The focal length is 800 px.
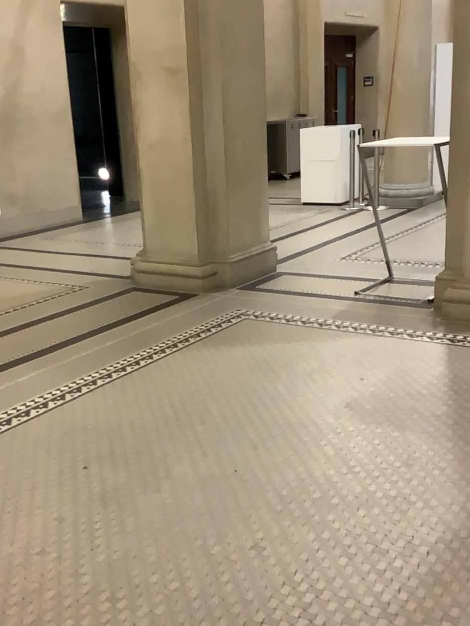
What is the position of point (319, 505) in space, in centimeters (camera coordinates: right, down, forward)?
(31, 72, 297)

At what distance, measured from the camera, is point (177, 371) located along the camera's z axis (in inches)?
176

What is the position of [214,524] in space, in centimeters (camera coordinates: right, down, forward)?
(-7, 77, 286)

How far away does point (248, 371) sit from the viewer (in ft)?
14.5

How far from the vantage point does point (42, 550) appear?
108 inches

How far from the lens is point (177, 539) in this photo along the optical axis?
9.10 feet

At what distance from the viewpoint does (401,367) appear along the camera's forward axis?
14.4 ft

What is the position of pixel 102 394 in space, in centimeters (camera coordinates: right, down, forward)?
(-70, 43, 420)

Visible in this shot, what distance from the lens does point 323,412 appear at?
3.82m

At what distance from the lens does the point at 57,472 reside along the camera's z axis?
3328 millimetres

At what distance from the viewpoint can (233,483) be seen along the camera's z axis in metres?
3.17

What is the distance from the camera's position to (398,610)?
2.36 m
